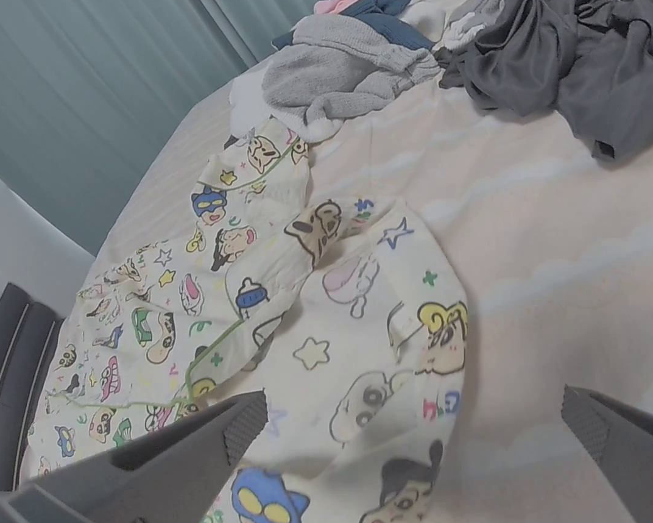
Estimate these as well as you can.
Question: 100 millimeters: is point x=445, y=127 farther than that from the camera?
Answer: yes

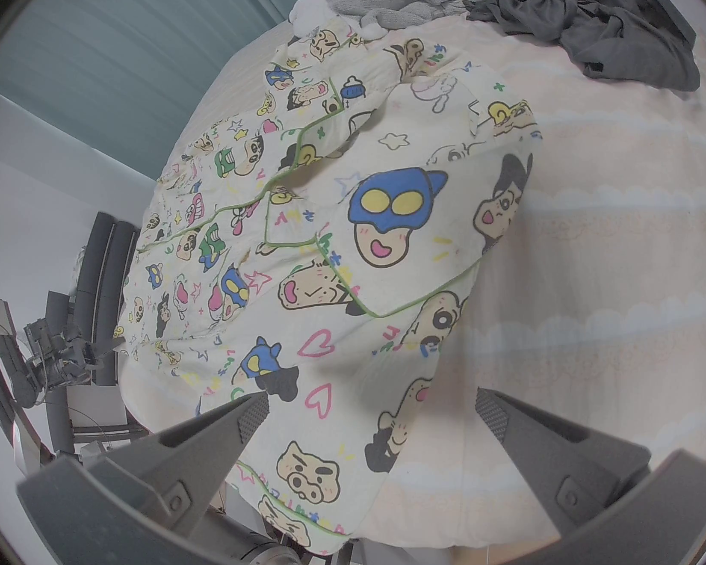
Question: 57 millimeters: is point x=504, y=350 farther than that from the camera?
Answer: yes

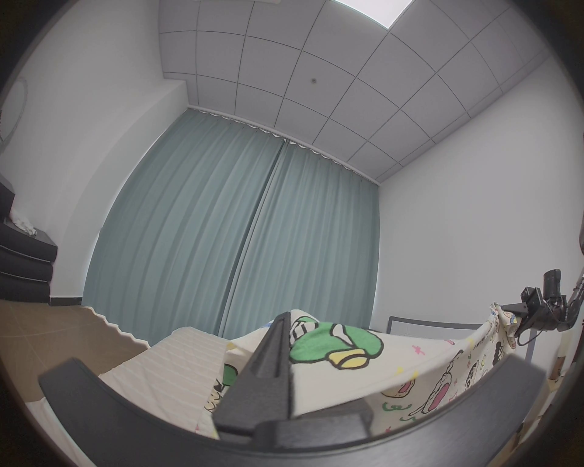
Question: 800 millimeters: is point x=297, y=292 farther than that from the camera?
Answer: yes

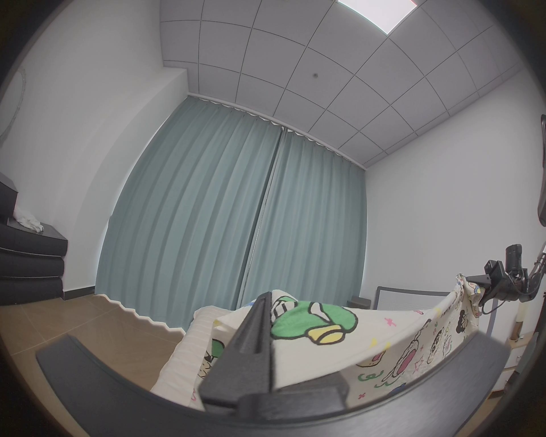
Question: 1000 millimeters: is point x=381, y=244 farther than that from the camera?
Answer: yes

